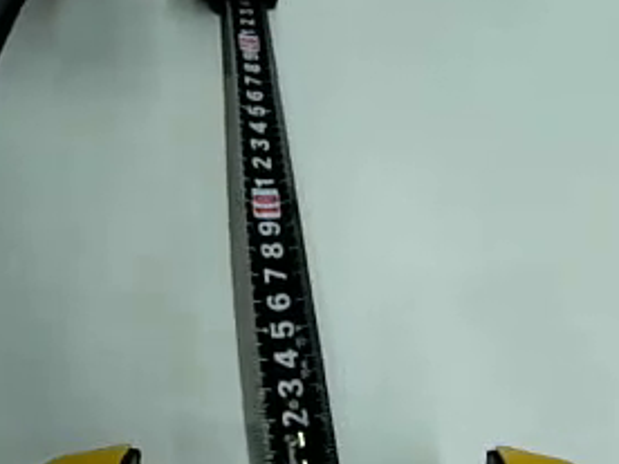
Please tell me the depth of pixel x=234, y=422 as seen from the camera. In millimetres, please.

152 mm

What's the distance from my viewpoint to pixel x=106, y=175 (millimetres)?

195 mm

What is the distance between pixel x=234, y=422 and pixel x=617, y=43, measured point to point (millimetres)?

331 mm

Is pixel x=483, y=196 less than 300 mm out from the lens? (yes/no)

Yes

What's the distance to pixel x=398, y=68 from the camera position (millimetres)?

233 mm

